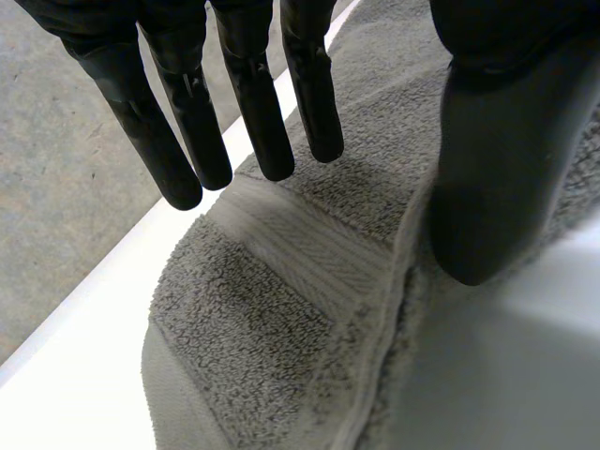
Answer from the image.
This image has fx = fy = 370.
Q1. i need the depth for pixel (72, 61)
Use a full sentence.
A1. The image puts pixel (72, 61) at a depth of 550mm.

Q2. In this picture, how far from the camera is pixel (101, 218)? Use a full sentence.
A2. The camera's distance to pixel (101, 218) comes out to 593mm.

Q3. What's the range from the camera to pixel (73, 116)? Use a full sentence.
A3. Looking through the camera, pixel (73, 116) is about 559mm away.

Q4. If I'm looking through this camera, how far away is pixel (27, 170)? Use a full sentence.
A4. The scene depth at pixel (27, 170) is 537mm.

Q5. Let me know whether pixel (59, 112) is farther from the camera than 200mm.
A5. Yes.

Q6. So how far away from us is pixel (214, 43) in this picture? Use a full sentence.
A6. The distance between the lens and pixel (214, 43) is 654mm.

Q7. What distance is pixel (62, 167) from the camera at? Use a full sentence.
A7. Pixel (62, 167) has a depth from the camera of 558mm.

